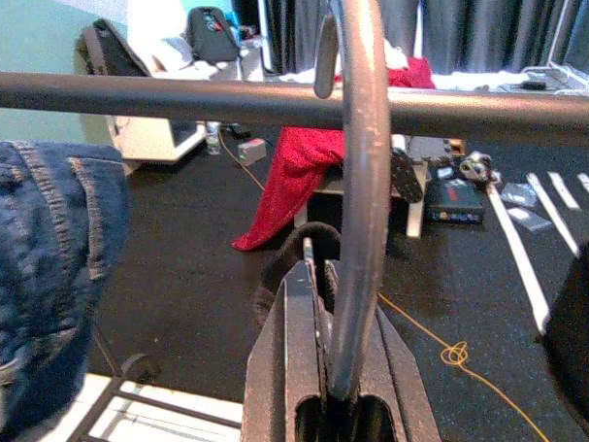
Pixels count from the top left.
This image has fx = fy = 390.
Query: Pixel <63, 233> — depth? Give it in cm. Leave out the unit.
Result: 31.8
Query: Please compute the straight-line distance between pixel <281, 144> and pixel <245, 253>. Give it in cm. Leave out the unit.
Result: 42.6
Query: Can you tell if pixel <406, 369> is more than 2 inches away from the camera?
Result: Yes.
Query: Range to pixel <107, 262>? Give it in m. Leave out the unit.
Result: 0.354
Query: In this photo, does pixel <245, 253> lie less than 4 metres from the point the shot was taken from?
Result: Yes.
